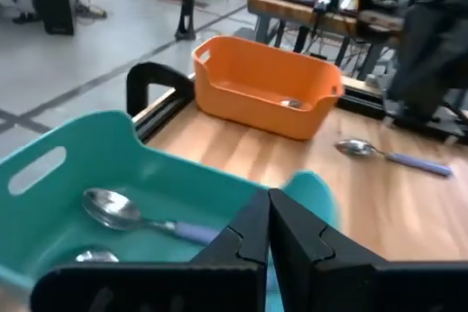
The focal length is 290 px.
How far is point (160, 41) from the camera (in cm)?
316.9
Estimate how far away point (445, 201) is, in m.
0.359
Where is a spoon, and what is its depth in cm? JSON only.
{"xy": [353, 146], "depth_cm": 41.7}
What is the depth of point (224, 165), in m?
0.338
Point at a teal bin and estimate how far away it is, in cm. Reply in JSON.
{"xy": [20, 225], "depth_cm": 18.9}
